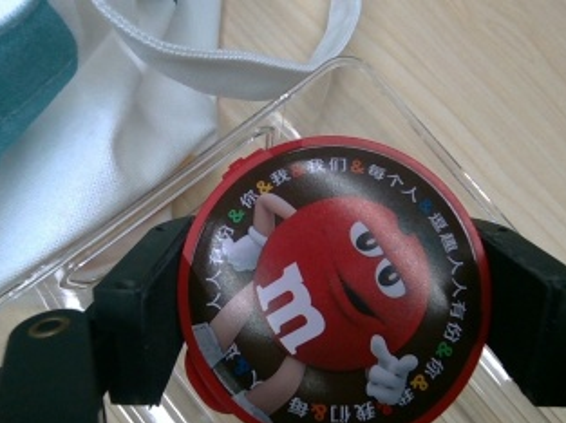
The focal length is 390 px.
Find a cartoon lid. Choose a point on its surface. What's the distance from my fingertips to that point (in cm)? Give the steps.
Where the fingertips would meet: pixel (323, 239), depth ≈ 11.2 cm
Cartoon lid: pixel (333, 284), depth ≈ 7.6 cm
Ahead = object depth - fingertip depth = 7.6 - 11.2 = -3.6 cm
Right of the fingertips ≈ -0.1 cm
Down from the fingertips ≈ 0.7 cm
Distance = √(ahead² + right² + down²) = √((-3.6)² + (-0.1)² + 0.7²) = 3.7 cm
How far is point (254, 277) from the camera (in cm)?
7.7
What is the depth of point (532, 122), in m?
0.23
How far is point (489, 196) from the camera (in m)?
0.21
